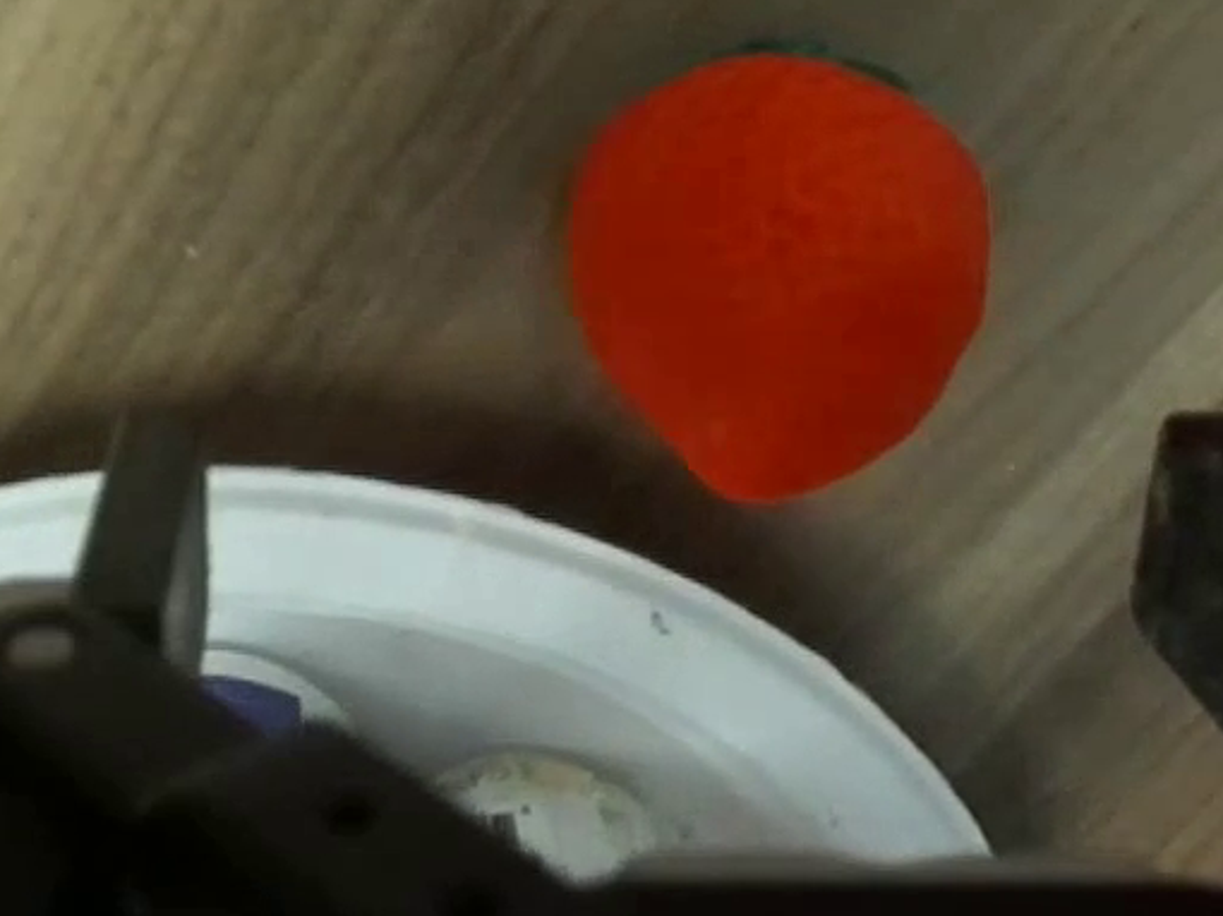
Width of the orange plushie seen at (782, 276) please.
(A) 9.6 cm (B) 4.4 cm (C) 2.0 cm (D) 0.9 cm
B
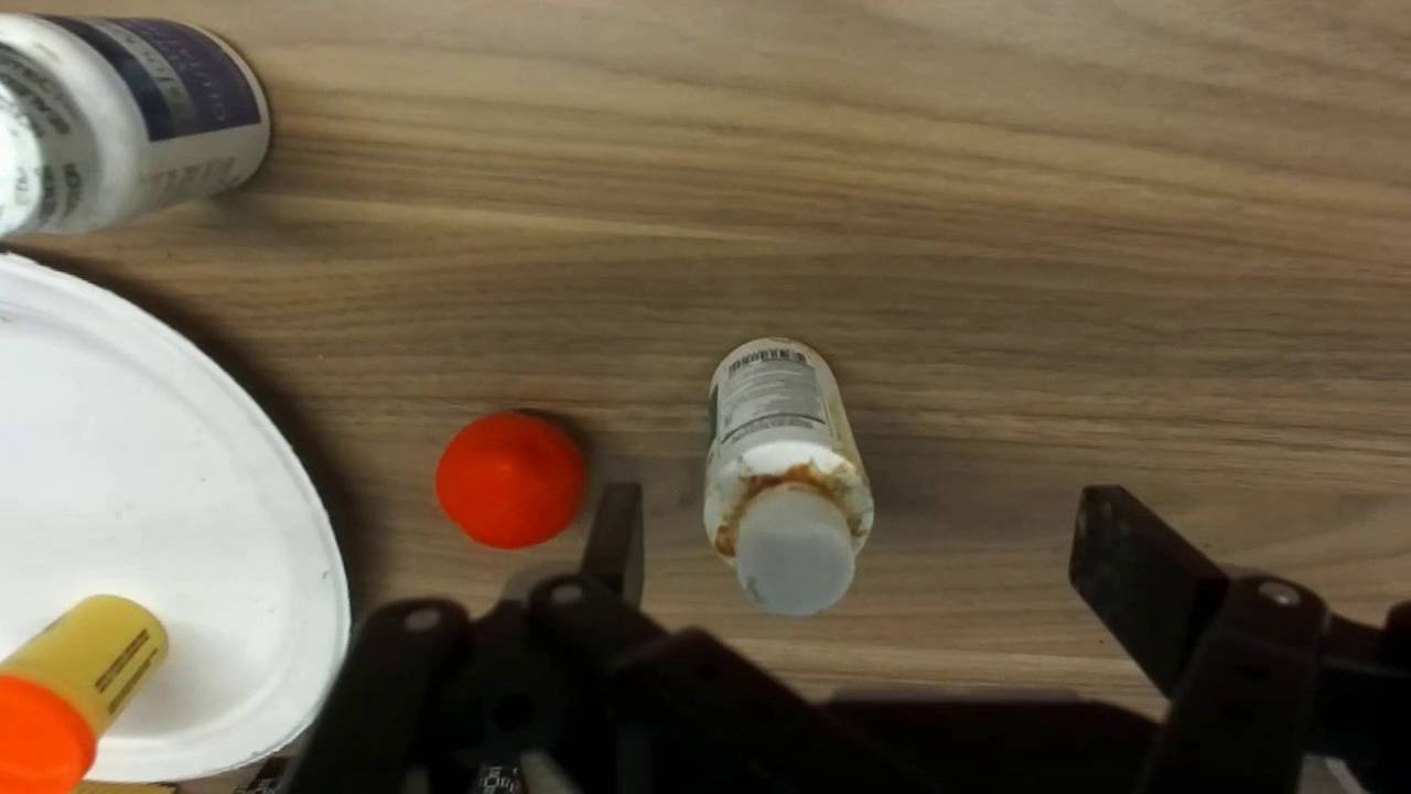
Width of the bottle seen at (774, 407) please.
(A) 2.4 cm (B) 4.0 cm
B
